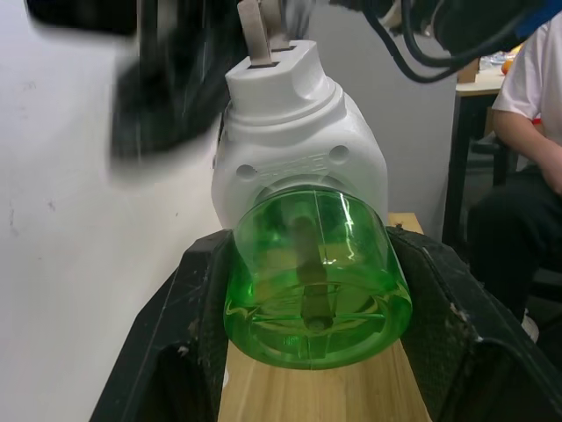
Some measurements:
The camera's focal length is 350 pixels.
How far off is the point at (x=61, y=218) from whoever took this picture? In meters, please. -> 0.231 m
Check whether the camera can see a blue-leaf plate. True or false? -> false
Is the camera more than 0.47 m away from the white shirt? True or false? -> true
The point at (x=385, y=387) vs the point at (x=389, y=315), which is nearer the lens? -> the point at (x=389, y=315)
